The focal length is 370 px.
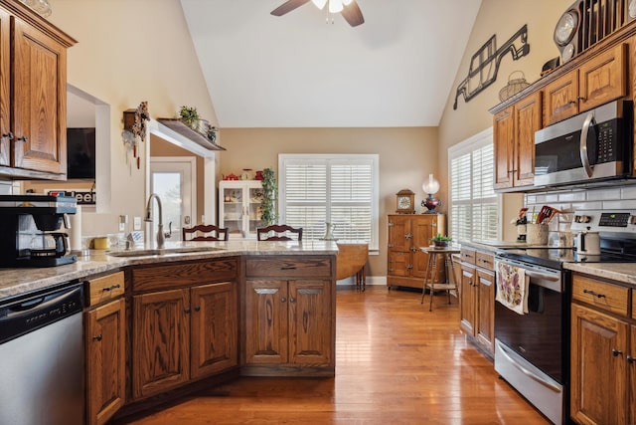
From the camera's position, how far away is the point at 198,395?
245 cm

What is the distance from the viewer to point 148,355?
222cm

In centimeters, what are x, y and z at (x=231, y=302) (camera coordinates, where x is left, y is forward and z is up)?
(61, 258, -63)

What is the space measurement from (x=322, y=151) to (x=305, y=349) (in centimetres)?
398

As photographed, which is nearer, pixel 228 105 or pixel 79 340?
pixel 79 340

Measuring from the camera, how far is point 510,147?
315cm

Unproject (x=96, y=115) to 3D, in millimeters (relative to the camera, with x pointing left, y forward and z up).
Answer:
(1785, 2971, 778)

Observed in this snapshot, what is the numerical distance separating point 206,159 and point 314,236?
6.90 ft

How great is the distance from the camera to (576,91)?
233cm

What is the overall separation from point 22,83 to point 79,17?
3.57 feet

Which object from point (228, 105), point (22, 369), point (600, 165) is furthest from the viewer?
point (228, 105)

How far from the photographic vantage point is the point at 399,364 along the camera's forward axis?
2.91 metres

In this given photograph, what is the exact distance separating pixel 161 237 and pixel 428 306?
339 centimetres

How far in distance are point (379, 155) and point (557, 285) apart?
14.0ft

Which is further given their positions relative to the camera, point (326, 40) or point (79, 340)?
point (326, 40)

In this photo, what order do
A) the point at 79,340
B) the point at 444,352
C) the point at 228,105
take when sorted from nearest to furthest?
the point at 79,340 < the point at 444,352 < the point at 228,105

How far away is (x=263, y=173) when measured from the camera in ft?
19.1

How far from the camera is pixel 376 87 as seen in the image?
17.9 ft

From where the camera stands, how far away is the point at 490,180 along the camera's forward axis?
418 centimetres

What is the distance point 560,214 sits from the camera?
2.93 meters

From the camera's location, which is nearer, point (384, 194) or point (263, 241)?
point (263, 241)

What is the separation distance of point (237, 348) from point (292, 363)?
412 millimetres

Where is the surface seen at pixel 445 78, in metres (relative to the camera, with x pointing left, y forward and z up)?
(-1.84, 5.31, 1.94)
